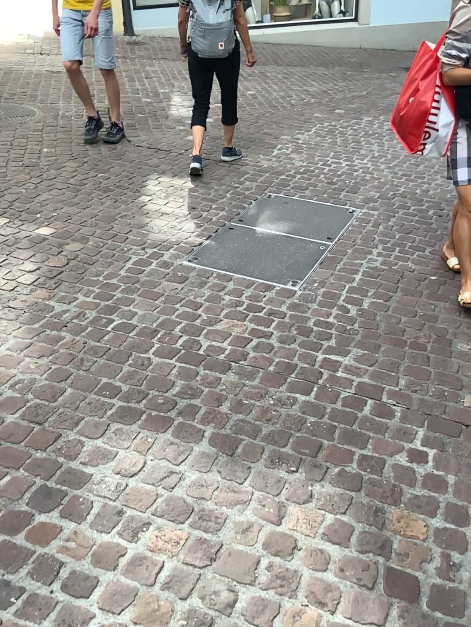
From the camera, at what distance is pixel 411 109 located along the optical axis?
10.2ft

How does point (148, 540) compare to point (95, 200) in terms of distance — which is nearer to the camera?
point (148, 540)

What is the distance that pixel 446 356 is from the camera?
2749mm

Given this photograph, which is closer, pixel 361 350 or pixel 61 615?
pixel 61 615

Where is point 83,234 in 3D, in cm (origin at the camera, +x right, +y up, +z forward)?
(-84, 43, 367)

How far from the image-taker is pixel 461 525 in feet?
6.30

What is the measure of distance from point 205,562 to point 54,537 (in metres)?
0.42

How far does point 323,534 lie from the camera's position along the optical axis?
6.11 ft

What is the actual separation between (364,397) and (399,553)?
74 cm

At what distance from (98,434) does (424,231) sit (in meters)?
2.56

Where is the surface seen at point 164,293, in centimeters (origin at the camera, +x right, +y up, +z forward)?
(-33, 9, 313)

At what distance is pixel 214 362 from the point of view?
2.62 m

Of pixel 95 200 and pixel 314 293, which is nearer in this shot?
pixel 314 293

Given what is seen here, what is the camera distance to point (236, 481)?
2.04 meters

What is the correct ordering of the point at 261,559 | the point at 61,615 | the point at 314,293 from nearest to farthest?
the point at 61,615 → the point at 261,559 → the point at 314,293

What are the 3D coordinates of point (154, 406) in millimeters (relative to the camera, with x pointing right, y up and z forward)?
(-286, -330, 2351)

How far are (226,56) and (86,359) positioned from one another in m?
2.75

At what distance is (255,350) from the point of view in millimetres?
2722

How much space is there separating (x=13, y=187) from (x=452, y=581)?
354 cm

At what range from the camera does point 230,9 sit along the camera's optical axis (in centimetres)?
438

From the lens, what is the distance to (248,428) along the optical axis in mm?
2274

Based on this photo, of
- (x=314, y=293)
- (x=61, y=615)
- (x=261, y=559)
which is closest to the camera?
(x=61, y=615)

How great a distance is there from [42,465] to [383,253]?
2.31 m
